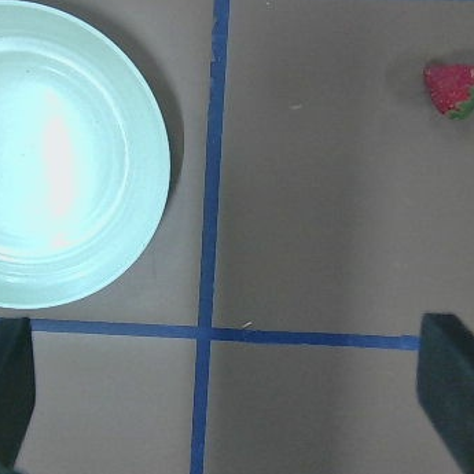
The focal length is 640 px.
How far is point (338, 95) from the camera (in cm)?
40.3
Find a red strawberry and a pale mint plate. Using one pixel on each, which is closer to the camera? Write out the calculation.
Red strawberry: at (456, 85), depth: about 37.1 cm
Pale mint plate: at (13, 140), depth: about 41.4 cm
Compare the depths: 37.1 < 41.4
Answer: red strawberry
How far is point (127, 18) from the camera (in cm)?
39.7
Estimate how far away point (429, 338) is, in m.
0.138
